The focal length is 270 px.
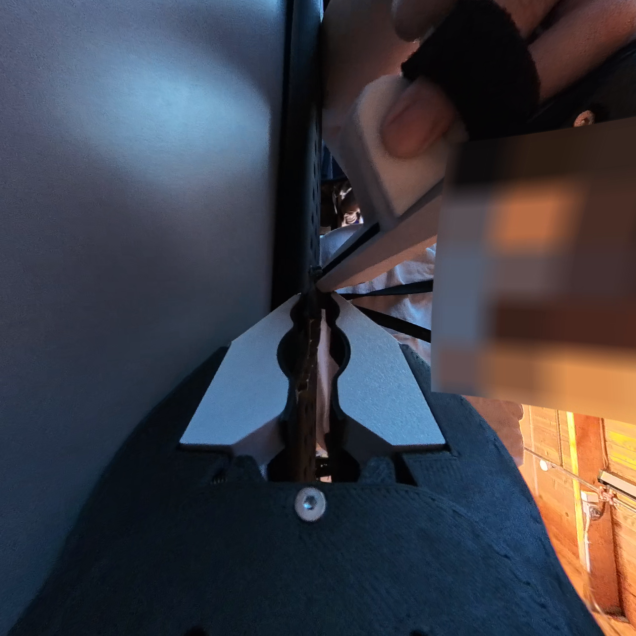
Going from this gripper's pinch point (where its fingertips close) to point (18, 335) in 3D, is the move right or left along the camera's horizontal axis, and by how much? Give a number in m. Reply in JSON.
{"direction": "left", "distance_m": 0.050}

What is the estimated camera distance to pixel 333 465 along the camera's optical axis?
0.403 m

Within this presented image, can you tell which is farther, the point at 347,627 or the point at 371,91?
the point at 371,91

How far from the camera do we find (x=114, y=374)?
6.4 cm

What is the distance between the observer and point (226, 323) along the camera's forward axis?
4.74 inches

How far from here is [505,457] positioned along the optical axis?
61 millimetres

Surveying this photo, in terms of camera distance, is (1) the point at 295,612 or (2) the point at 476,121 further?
(2) the point at 476,121

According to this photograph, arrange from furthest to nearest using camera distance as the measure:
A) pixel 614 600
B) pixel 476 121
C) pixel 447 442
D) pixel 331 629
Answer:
pixel 614 600 → pixel 476 121 → pixel 447 442 → pixel 331 629

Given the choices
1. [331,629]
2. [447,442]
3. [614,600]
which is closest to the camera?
[331,629]

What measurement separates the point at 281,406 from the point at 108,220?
62mm

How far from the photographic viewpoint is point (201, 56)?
9.9 cm

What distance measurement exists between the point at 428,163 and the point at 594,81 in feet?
0.146

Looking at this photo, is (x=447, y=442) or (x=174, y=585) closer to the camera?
(x=174, y=585)

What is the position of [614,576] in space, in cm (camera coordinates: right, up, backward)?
(308.6, -269.3, -277.9)

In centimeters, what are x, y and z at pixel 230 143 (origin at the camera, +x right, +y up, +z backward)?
(-4.0, 8.0, -12.3)

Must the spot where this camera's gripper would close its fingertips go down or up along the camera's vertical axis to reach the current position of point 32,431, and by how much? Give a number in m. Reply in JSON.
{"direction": "down", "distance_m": 0.035}

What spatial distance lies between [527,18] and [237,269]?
0.428ft

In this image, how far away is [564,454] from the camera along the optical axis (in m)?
3.184

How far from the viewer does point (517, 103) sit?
0.265 ft

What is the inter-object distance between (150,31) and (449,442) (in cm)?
13.5

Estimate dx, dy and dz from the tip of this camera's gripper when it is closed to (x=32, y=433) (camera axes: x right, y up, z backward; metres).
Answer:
(-0.050, -0.035, 0.105)

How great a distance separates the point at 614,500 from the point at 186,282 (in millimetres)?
4327

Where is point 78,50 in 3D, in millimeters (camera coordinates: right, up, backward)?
(-49, 55, -55)

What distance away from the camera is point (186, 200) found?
9.1 centimetres

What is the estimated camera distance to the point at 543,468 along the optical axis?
3625mm

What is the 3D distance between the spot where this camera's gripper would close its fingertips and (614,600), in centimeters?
499.6
